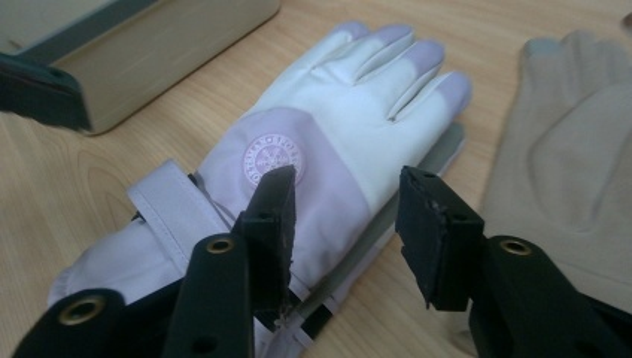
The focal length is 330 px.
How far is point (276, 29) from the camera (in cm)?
33.8
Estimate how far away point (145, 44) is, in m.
0.27
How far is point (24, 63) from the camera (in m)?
0.12
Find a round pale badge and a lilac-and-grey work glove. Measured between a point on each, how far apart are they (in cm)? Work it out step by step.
Round pale badge: pixel (273, 152), depth ≈ 15.0 cm
Lilac-and-grey work glove: pixel (354, 112), depth ≈ 16.3 cm
Difference across the image ≈ 4.4 cm
Depth difference = 16.3 - 15.0 = 1.3 cm
Distance = √(difference across the image² + depth difference²) = √(4.4² + 1.3²) = 4.6 cm
